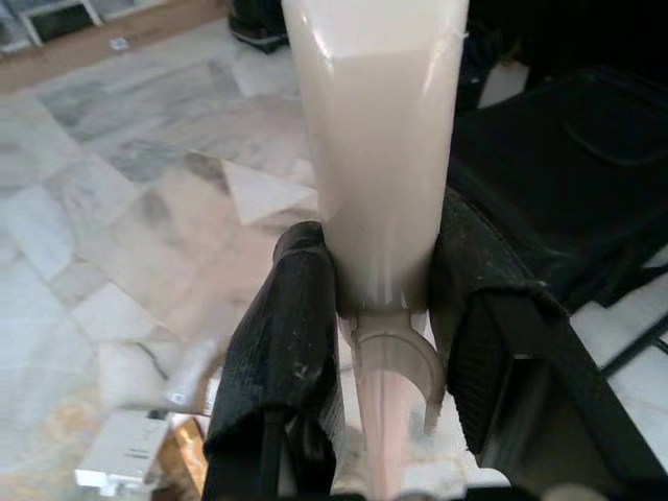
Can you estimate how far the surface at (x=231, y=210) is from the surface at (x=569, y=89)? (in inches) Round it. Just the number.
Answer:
31
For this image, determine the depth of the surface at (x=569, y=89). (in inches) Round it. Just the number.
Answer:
34
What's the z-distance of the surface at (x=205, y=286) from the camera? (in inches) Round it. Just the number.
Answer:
36
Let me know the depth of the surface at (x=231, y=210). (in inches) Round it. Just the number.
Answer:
41
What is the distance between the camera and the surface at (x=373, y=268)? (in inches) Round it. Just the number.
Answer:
3
